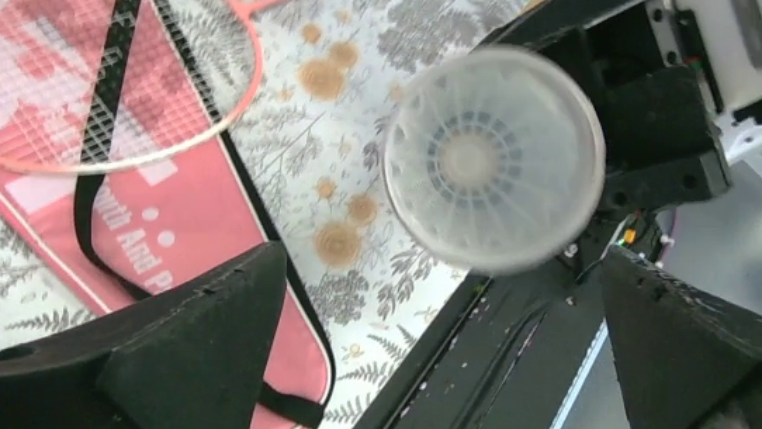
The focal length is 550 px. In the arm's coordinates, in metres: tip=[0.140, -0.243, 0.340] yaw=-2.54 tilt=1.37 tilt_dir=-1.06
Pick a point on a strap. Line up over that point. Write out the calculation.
Strap: pixel (301, 411)
Spot straight below the gripper: (269, 395)
Error right in the picture: about 0.021 m
Error up in the picture: about -0.013 m
Picture right, in the arm's axes = (cos(yaw), sin(yaw)) = (cos(-2.54), sin(-2.54)) = (-0.824, -0.566)
Picture up, in the arm's axes = (-sin(yaw), cos(yaw)) = (0.566, -0.824)
Move = error right * picture right + error up * picture up = 0.021 * (-0.824, -0.566) + (-0.013) * (0.566, -0.824) = (-0.025, -0.001) m
Goal = tip + move = (0.140, -0.243) + (-0.025, -0.001) = (0.115, -0.244) m
Length of the move = sqrt((-0.025)^2 + (-0.001)^2) = 0.025 m
Lined up already (within 0.02 m)? 0.025 >= 0.02, so no
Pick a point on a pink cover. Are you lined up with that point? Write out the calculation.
Pink cover: pixel (160, 232)
Spot straight below the gripper: (269, 395)
Error right in the picture: about -0.099 m
Error up in the picture: about 0.108 m
Picture right, in the arm's axes = (cos(yaw), sin(yaw)) = (cos(-2.54), sin(-2.54)) = (-0.824, -0.566)
Picture up, in the arm's axes = (-sin(yaw), cos(yaw)) = (0.566, -0.824)
Move = error right * picture right + error up * picture up = -0.099 * (-0.824, -0.566) + 0.108 * (0.566, -0.824) = (0.143, -0.033) m
Goal = tip + move = (0.140, -0.243) + (0.143, -0.033) = (0.283, -0.276) m
Length of the move = sqrt(0.143^2 + (-0.033)^2) = 0.147 m
Lined up (within 0.02 m)? 0.147 >= 0.02, so no
